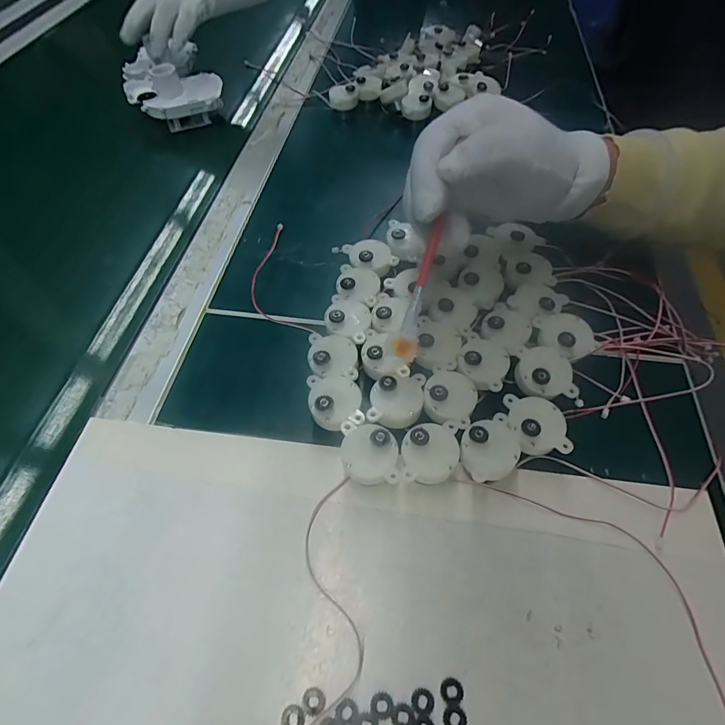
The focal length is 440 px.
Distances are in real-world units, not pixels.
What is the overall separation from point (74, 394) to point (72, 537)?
0.101m

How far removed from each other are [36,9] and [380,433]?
6.241ft

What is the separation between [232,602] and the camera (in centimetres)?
22.3

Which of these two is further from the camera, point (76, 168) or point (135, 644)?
point (76, 168)

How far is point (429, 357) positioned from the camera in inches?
11.10

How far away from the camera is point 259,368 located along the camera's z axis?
308 mm

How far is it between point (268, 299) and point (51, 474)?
7.21 inches

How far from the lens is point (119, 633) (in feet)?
0.710

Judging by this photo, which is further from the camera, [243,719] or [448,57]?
[448,57]

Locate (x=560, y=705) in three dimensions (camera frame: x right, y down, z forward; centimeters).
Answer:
(9.0, 15.6, 19.9)

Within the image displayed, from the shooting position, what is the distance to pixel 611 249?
1.174 feet

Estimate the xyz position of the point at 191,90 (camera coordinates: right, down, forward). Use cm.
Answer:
(-18.8, -29.9, 48.0)

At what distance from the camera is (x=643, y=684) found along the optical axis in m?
0.202

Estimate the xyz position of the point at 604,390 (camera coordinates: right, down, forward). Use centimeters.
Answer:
(15.9, 1.9, 28.8)

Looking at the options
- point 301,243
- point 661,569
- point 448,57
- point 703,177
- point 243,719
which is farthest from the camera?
point 448,57

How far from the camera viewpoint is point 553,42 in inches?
22.82

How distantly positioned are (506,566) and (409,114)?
436 mm

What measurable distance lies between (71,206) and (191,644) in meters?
1.770

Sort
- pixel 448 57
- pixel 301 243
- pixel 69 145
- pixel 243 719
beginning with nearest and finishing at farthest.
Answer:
pixel 243 719, pixel 301 243, pixel 448 57, pixel 69 145

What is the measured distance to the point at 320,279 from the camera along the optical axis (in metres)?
0.355

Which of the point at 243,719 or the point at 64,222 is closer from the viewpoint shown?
the point at 243,719

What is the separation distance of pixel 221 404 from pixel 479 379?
0.557ft

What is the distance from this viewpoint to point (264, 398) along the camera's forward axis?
0.297 metres
